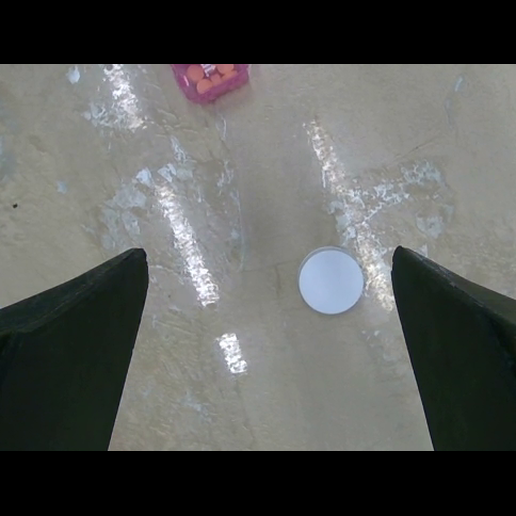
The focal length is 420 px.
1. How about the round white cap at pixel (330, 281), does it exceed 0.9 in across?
Yes
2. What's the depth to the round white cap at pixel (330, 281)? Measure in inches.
Along the camera's viewing axis, the round white cap at pixel (330, 281) is 9.8 in out.
